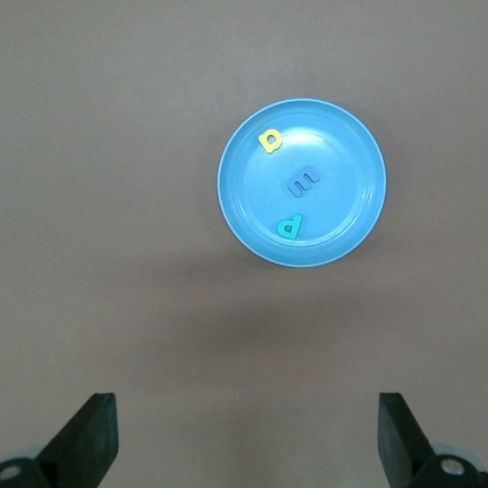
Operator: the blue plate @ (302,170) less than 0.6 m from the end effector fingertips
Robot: Yep
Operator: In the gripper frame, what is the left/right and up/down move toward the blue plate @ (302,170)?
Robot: 0.040 m to the right, then 0.108 m up
